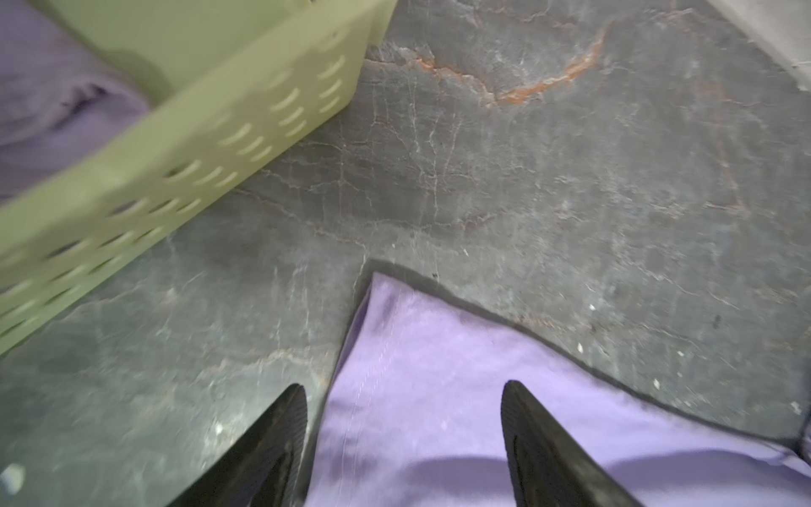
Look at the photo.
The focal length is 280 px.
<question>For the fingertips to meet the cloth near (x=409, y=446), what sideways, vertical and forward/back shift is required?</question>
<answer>right by 0cm; down by 7cm; forward by 3cm</answer>
